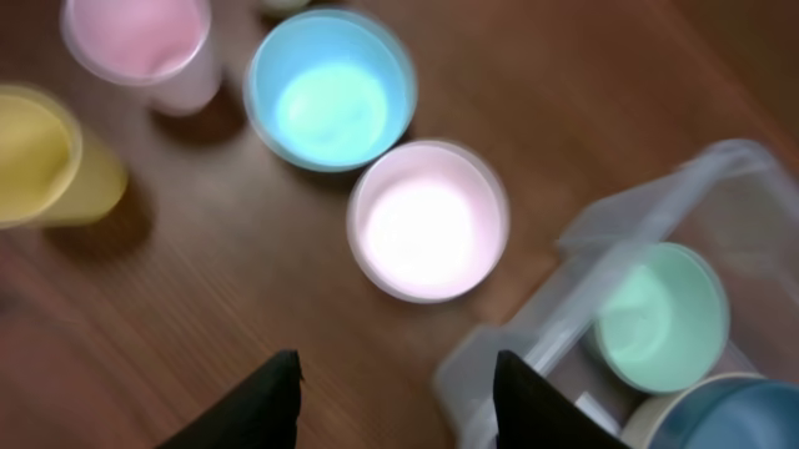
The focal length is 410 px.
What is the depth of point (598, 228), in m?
0.314
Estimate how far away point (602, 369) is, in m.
0.370
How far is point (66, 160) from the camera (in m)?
0.306
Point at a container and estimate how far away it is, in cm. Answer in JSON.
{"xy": [719, 210], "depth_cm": 29.5}
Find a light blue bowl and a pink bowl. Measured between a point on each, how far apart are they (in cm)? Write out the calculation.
Light blue bowl: at (331, 79), depth ≈ 34.8 cm
Pink bowl: at (428, 222), depth ≈ 35.1 cm
Gap across the image ≈ 14.9 cm
Depth gap = 35.1 - 34.8 = 0.3 cm
Straight-line distance = √(gap across the image² + depth gap²) = √(14.9² + 0.3²) = 14.9 cm
